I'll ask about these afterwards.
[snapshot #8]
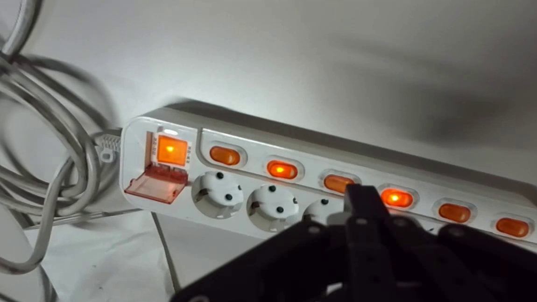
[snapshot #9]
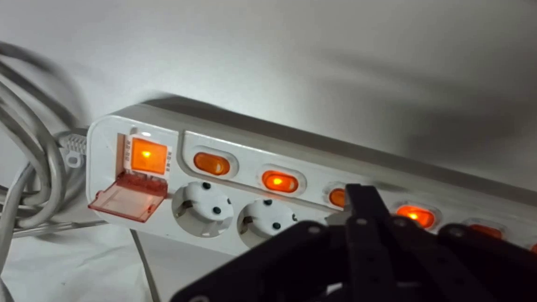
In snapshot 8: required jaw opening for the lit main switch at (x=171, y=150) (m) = 0.022
